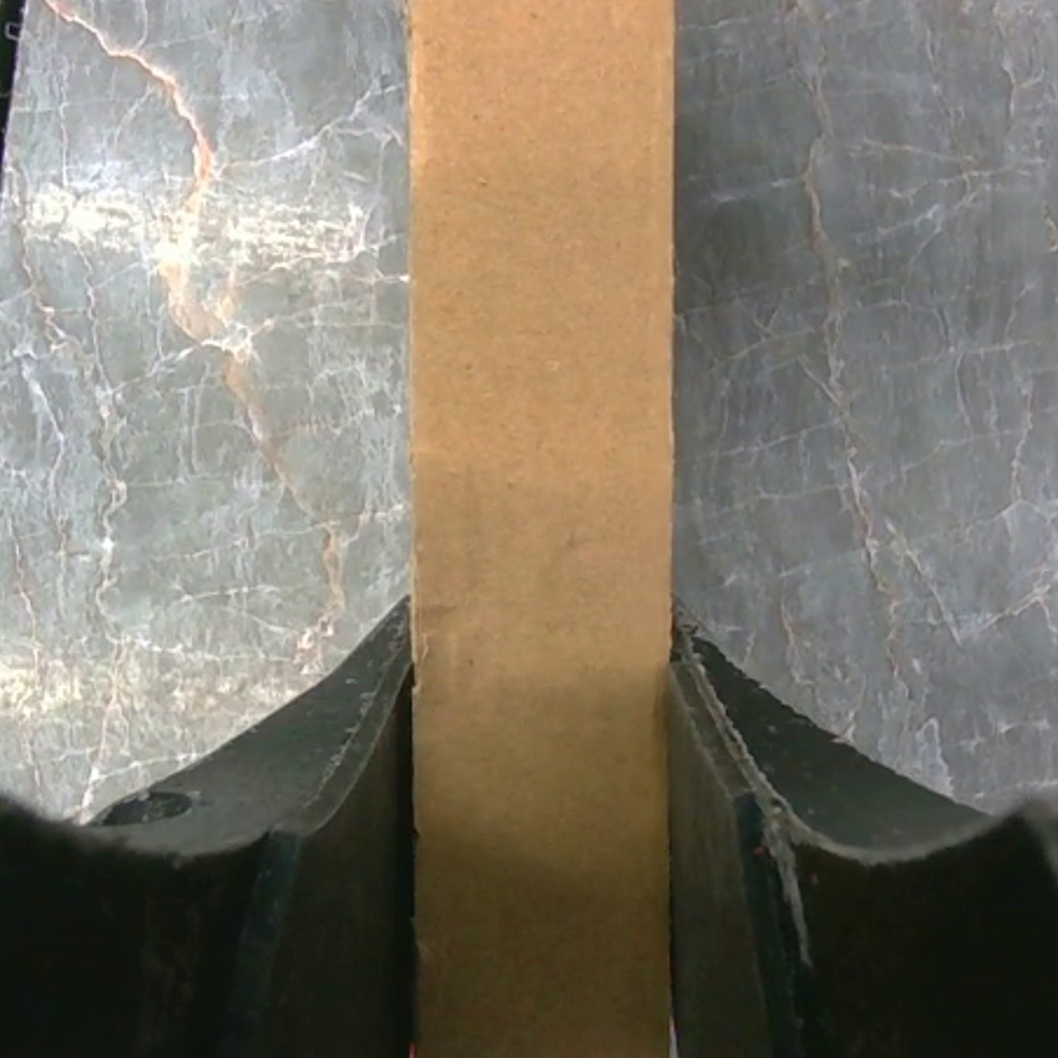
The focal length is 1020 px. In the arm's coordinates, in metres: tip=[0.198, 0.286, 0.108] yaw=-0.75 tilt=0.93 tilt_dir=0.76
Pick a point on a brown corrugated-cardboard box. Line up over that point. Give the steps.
Brown corrugated-cardboard box: at (539, 10)
Where the gripper would land: (541, 613)
Gap right in the image ≈ -0.003 m
Gap up in the image ≈ 0.066 m
Image right, in the arm's axes = (cos(yaw), sin(yaw)) = (cos(-0.75), sin(-0.75)) = (0.732, -0.682)
Image up, in the arm's axes = (-sin(yaw), cos(yaw)) = (0.682, 0.732)
Move = gap right · image right + gap up · image up = -0.003 · (0.732, -0.682) + 0.066 · (0.682, 0.732) = (0.043, 0.050) m
Goal = tip + move = (0.198, 0.286) + (0.043, 0.050) = (0.241, 0.336) m
Length of the move = √(0.043² + 0.050²) = 0.066 m
Lined up already (within 0.02 m)? 0.066 ≥ 0.02, so no
